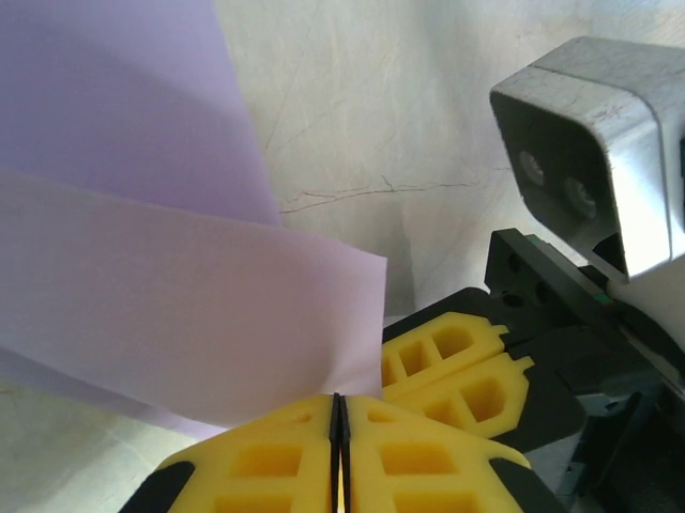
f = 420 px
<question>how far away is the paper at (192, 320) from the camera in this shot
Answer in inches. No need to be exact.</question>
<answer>3 inches</answer>
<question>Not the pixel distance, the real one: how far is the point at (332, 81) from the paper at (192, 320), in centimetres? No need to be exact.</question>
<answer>6 centimetres</answer>
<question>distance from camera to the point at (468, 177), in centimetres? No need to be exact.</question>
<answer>17 centimetres</answer>
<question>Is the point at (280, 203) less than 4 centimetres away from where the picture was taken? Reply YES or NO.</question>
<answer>NO</answer>
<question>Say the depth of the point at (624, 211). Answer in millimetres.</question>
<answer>78 millimetres</answer>
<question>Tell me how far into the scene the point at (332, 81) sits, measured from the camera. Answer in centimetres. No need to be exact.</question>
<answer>10 centimetres</answer>
